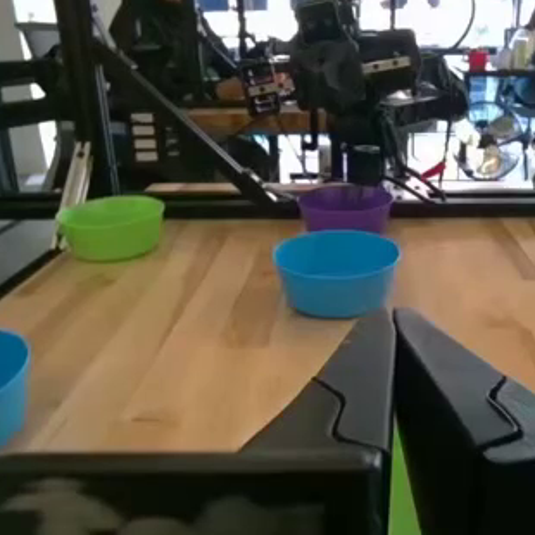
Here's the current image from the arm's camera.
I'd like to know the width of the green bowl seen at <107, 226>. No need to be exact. About 0.10 meters, judging by the image.
